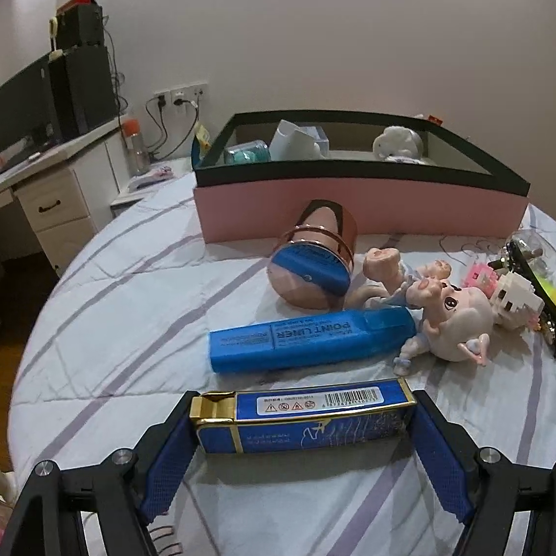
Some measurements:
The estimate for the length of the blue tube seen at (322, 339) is 0.099 m.
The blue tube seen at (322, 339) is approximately 0.024 m in width.
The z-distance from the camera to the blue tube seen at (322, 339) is 0.136 m.
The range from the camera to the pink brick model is 0.145 m.
